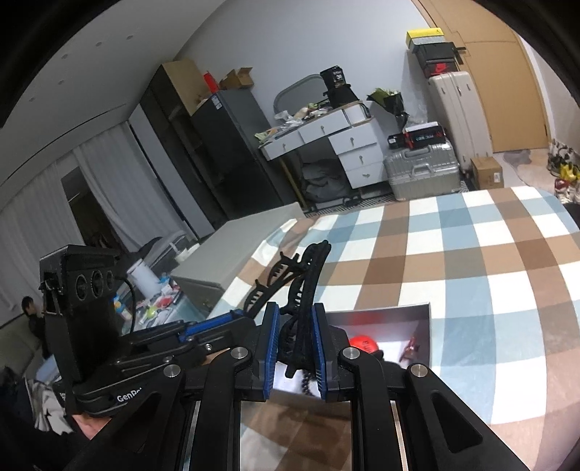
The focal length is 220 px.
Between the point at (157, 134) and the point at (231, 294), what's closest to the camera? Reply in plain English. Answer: The point at (231, 294).
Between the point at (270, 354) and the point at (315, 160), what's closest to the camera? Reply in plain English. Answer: The point at (270, 354).
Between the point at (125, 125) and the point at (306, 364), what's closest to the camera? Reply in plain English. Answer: The point at (306, 364).
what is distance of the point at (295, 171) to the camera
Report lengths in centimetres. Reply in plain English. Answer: Estimated at 211 cm.
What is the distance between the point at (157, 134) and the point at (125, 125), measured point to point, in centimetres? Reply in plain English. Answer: ~84 cm
